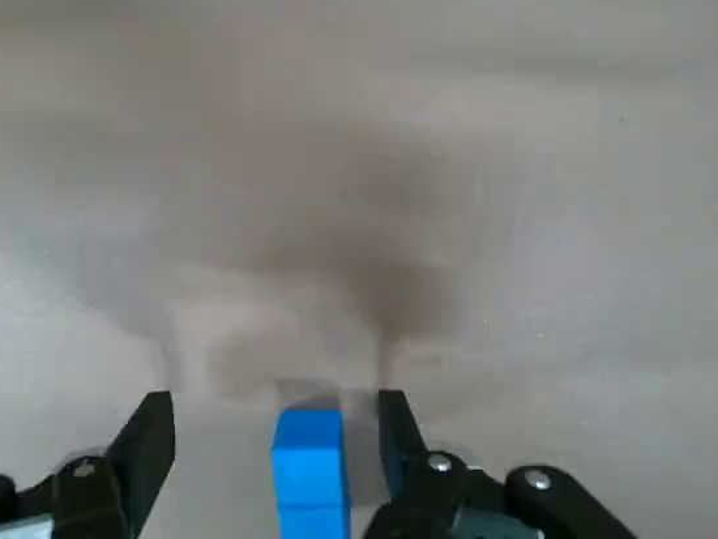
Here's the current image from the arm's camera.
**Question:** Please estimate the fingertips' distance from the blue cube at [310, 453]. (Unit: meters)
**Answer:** about 0.020 meters

